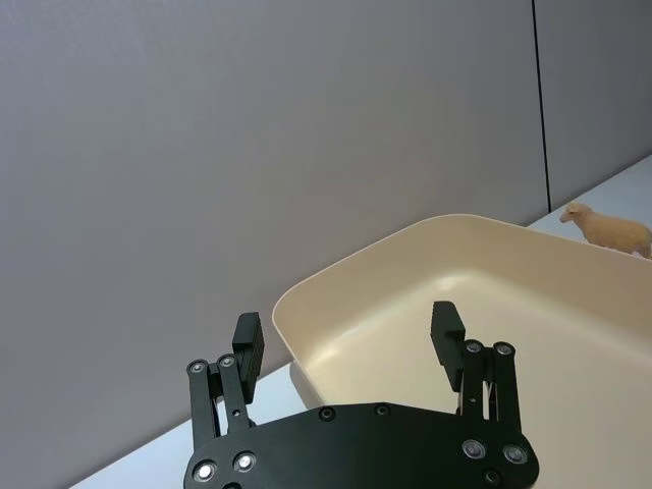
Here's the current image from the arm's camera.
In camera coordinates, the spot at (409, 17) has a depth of 39.2 cm.
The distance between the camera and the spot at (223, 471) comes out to 11.0 cm.
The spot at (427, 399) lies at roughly 32.2 cm from the camera.
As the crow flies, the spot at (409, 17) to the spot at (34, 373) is 45.6 cm.
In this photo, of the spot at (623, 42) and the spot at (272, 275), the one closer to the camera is the spot at (272, 275).
